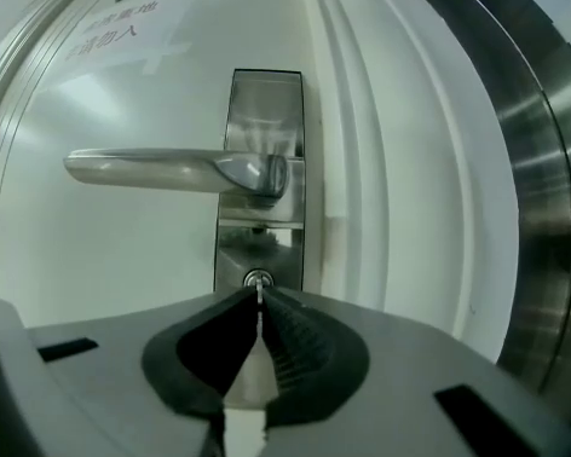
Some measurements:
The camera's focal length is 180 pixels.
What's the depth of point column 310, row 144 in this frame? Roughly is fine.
Somewhere near 5 inches.
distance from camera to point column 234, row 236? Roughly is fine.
About 5 inches.
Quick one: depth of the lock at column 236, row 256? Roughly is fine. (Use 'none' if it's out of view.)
It's roughly 5 inches from the lens.
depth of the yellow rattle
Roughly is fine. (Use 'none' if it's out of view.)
none
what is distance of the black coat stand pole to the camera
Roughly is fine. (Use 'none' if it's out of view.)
none
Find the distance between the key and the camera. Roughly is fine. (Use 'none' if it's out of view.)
4 inches.
